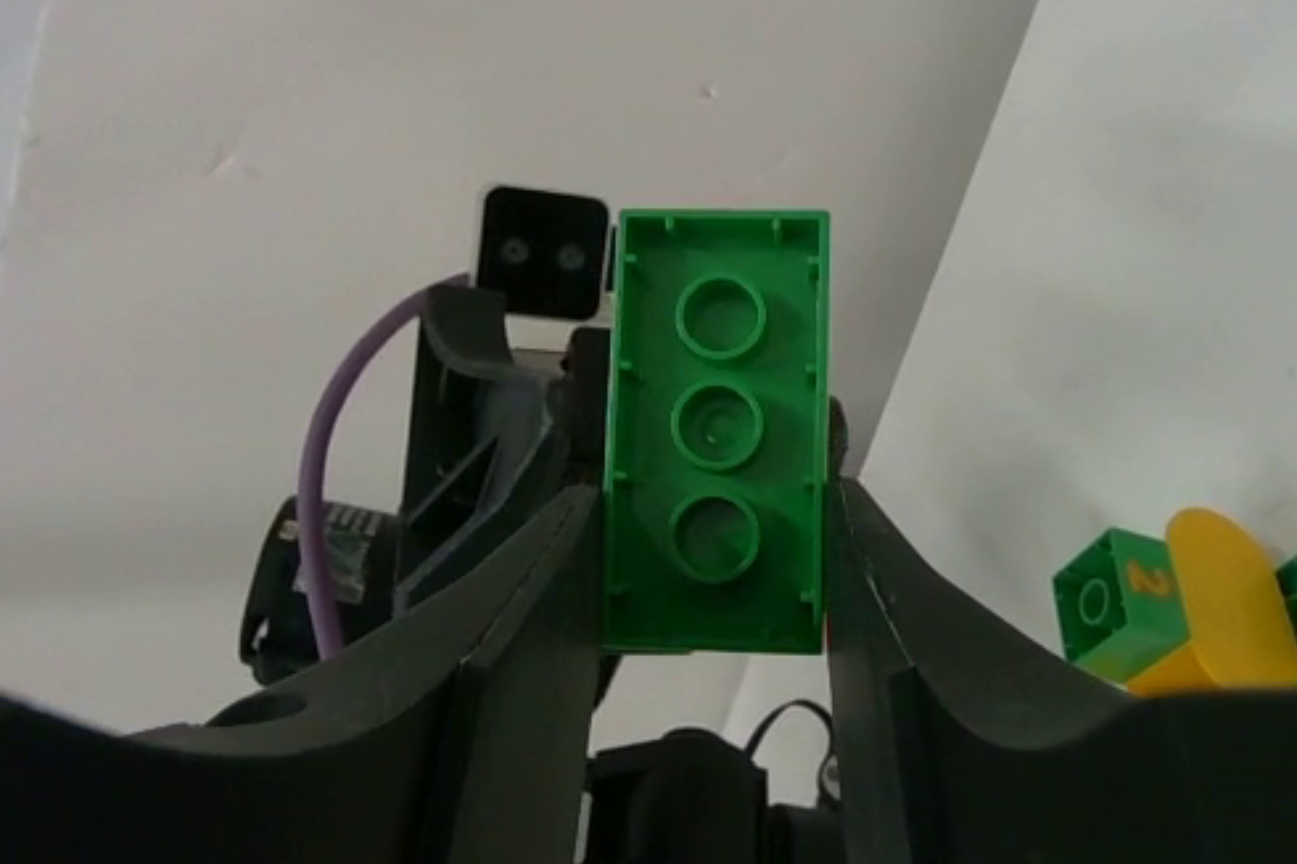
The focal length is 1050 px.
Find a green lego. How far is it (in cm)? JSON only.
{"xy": [722, 331], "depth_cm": 15.5}
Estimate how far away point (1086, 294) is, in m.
0.475
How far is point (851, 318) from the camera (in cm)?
73.9
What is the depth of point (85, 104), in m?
0.601
